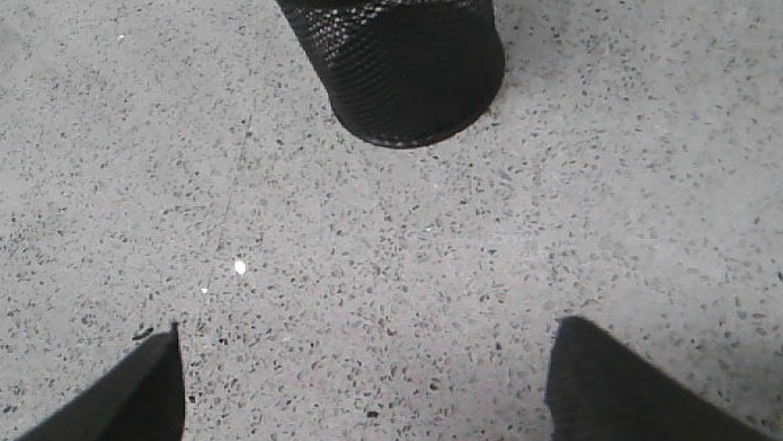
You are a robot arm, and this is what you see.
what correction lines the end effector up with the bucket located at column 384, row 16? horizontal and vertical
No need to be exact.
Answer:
right by 1 centimeter, then up by 5 centimeters
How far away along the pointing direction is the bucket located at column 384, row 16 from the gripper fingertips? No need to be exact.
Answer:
~12 centimeters
